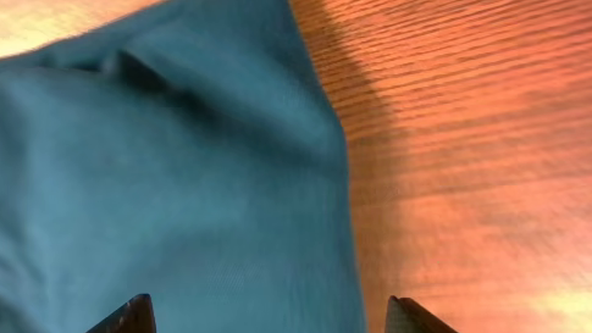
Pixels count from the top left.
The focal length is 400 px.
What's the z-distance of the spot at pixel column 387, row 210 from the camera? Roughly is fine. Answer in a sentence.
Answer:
Measured from the camera, the spot at pixel column 387, row 210 is 18 centimetres away.
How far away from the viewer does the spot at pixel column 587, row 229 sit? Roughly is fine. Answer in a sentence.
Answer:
The camera sees the spot at pixel column 587, row 229 at a depth of 17 centimetres.
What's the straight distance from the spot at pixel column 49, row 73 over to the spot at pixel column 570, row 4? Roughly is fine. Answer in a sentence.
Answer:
Going straight from the spot at pixel column 49, row 73 to the spot at pixel column 570, row 4 covers 22 centimetres.
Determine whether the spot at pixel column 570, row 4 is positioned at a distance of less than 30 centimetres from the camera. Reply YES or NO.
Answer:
YES
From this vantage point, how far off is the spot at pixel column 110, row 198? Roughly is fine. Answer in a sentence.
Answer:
In this image, the depth of the spot at pixel column 110, row 198 is roughly 18 centimetres.
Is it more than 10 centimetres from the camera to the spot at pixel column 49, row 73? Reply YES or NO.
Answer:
YES
